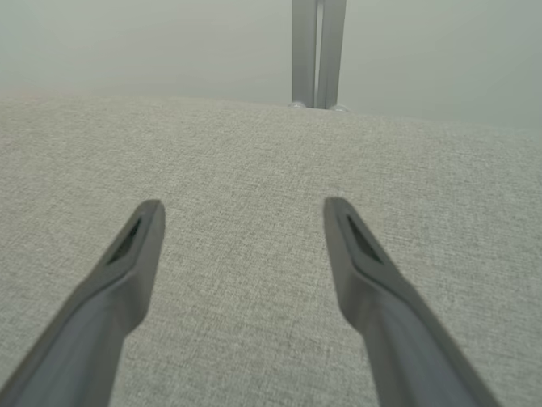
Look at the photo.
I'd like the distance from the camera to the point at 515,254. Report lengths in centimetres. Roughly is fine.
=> 20
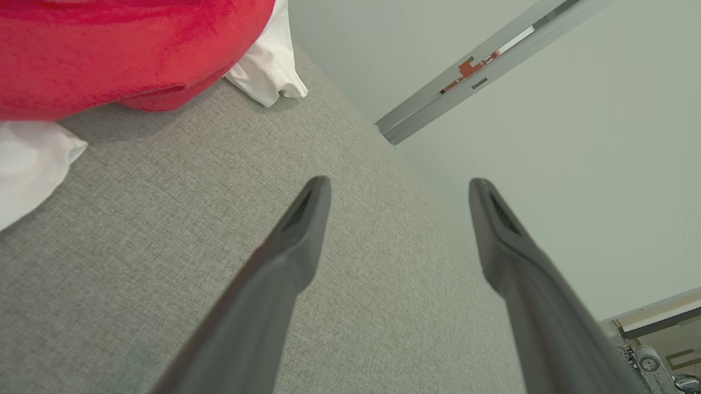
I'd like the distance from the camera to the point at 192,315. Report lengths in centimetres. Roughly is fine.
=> 19
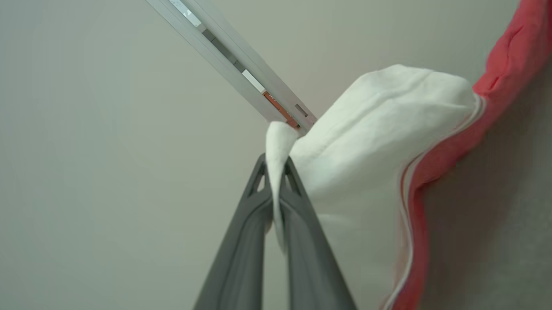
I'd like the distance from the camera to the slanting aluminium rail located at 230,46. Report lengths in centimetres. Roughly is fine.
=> 48
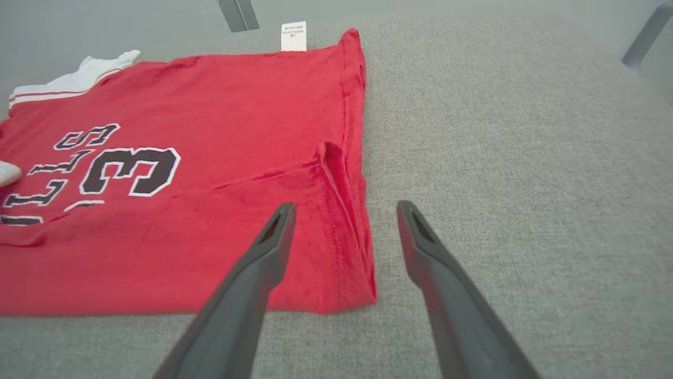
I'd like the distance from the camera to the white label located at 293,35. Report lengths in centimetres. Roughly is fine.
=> 27
